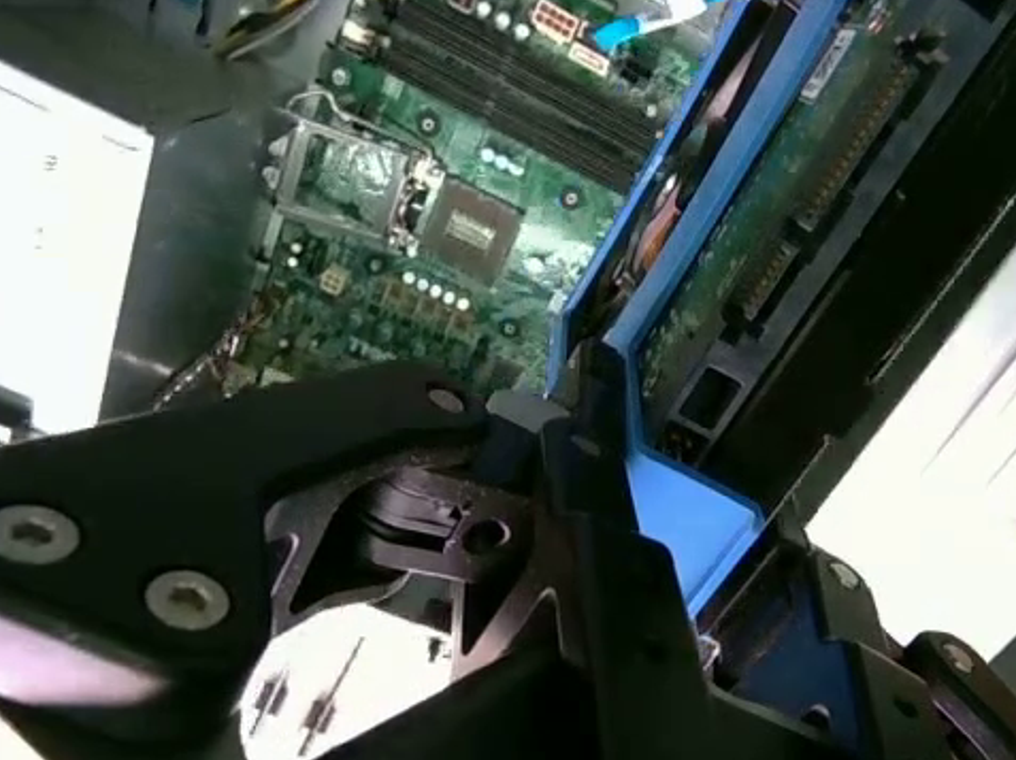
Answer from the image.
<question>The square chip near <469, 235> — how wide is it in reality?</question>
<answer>Roughly 42 millimeters</answer>
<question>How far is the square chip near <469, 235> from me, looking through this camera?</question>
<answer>Roughly 420 millimeters</answer>
